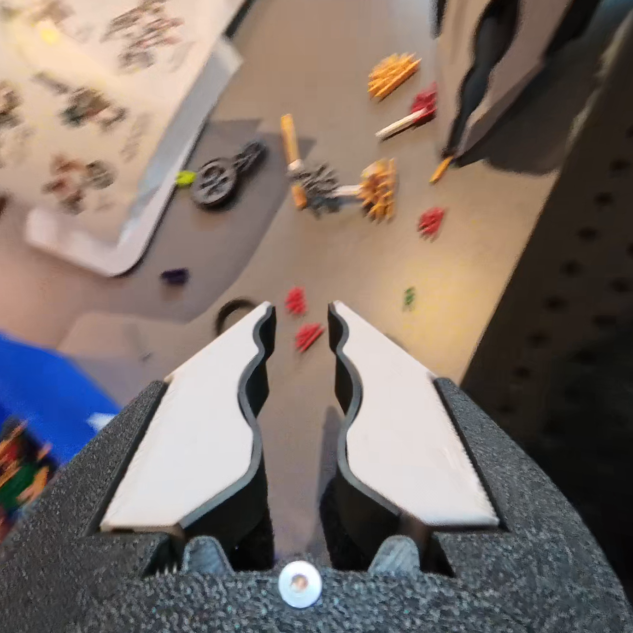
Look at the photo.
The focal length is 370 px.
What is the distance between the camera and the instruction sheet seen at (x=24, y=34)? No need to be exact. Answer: 8 in
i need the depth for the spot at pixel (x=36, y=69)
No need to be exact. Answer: 8 in
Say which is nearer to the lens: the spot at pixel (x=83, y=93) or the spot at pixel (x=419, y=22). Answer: the spot at pixel (x=83, y=93)
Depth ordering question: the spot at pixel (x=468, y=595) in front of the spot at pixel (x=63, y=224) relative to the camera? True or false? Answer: true
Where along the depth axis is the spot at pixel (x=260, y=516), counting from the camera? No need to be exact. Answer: 3 in
